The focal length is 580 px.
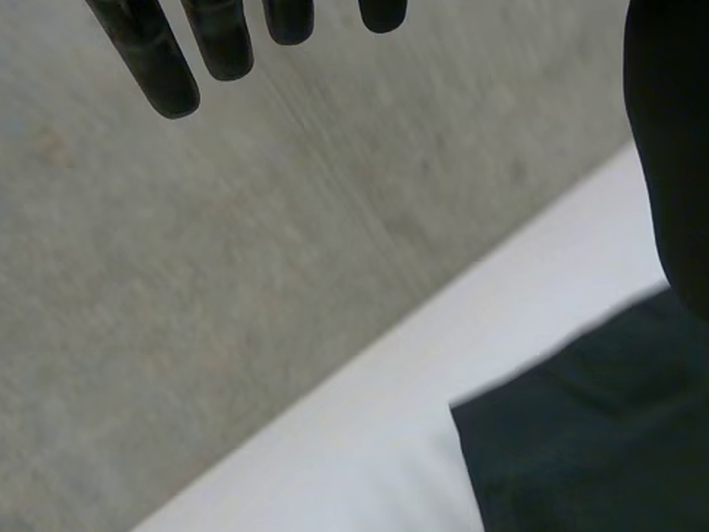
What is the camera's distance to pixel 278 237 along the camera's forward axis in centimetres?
70.2

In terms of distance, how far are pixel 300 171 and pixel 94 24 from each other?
0.881ft

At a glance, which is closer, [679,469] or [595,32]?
[679,469]

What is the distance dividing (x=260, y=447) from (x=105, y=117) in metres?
0.412

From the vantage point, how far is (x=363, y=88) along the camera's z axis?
2.308 ft

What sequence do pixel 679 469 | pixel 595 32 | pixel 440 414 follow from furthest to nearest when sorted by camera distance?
1. pixel 595 32
2. pixel 440 414
3. pixel 679 469

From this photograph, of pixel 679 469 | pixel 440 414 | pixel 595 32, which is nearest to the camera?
pixel 679 469

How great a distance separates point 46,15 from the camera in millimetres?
611

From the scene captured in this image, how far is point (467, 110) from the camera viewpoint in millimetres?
743

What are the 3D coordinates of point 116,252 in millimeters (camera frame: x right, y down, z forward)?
(-265, -16, 661)

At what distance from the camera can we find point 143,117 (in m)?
0.649

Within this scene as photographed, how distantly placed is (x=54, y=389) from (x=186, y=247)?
210 mm

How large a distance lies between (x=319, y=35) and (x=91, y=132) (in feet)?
0.915

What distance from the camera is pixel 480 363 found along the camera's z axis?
1.924ft

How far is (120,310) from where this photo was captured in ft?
2.201

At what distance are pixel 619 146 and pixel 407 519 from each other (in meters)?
0.611

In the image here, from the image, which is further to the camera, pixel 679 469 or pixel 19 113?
pixel 19 113

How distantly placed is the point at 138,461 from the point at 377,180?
440 millimetres

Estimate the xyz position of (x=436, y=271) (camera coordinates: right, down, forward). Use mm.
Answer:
(110, 7, 763)

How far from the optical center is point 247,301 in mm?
704

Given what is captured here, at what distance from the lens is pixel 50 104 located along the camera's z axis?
2.049ft

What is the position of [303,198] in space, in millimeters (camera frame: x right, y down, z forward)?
(-61, -83, 704)
